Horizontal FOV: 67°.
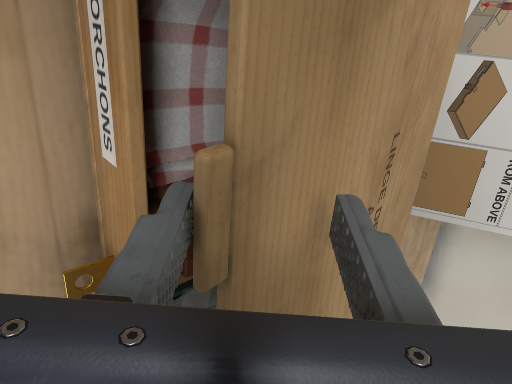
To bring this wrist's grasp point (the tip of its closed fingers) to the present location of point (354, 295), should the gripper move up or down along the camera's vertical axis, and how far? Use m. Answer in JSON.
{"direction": "down", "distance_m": 0.025}

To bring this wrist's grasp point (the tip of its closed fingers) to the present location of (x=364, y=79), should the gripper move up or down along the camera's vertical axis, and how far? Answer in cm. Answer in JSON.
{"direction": "up", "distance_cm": 6.9}

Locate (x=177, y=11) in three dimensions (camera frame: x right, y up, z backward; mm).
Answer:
(-46, 107, -230)

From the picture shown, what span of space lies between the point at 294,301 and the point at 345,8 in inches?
6.37

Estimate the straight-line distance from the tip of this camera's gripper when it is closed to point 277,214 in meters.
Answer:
0.020

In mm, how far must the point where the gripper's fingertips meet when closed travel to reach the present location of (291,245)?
50

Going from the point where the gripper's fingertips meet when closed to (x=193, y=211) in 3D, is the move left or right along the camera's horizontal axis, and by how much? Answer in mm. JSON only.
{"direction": "left", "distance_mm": 26}

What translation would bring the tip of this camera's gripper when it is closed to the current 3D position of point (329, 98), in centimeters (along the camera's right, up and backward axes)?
(3.2, 5.2, -2.3)

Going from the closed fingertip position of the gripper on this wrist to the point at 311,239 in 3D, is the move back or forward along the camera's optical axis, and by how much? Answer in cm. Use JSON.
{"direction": "forward", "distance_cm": 6.3}

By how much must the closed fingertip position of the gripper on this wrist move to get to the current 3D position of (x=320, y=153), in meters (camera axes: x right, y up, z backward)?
(0.029, 0.027, -0.035)

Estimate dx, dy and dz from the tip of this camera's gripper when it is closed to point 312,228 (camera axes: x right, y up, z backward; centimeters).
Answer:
(2.9, -1.4, -5.9)

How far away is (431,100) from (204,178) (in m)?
0.288

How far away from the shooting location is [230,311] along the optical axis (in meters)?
0.076

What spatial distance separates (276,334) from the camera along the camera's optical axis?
7.1 centimetres

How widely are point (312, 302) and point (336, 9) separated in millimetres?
182

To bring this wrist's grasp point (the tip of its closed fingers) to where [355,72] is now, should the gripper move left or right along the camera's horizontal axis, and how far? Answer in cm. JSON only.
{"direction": "right", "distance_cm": 4.8}

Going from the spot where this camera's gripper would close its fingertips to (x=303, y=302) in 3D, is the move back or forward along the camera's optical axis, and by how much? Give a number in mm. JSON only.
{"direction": "forward", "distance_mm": 87}

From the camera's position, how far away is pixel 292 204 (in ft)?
0.629

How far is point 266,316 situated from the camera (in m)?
0.075

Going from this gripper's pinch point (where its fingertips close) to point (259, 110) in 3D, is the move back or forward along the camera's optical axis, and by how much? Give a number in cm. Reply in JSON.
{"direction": "back", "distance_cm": 1.9}
